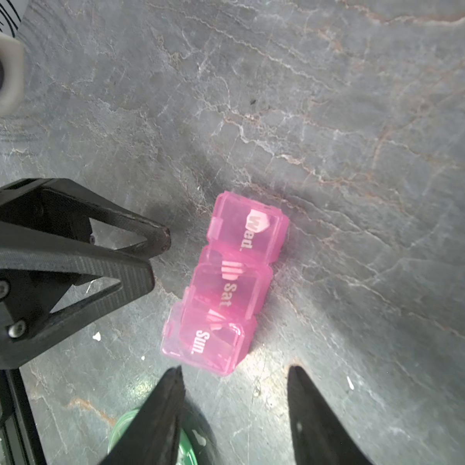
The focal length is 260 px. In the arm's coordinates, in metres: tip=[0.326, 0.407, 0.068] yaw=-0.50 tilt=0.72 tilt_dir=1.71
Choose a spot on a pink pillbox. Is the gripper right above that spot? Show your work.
Pink pillbox: at (226, 290)
Where the gripper would land: (282, 338)
Gap right in the image: about -0.024 m
Gap up in the image: about 0.026 m
Image right, in the arm's axes = (cos(yaw), sin(yaw)) = (cos(-0.50), sin(-0.50)) = (0.878, -0.479)
Image up, in the arm's axes = (-sin(yaw), cos(yaw)) = (0.479, 0.878)
Move = gap right * image right + gap up * image up = -0.024 * (0.878, -0.479) + 0.026 * (0.479, 0.878) = (-0.009, 0.034) m
New position = tip + move = (0.326, 0.407) + (-0.009, 0.034) = (0.317, 0.441) m
Length of the move = sqrt((-0.009)^2 + 0.034^2) = 0.035 m
Lined up (within 0.02 m)? 0.035 >= 0.02, so no
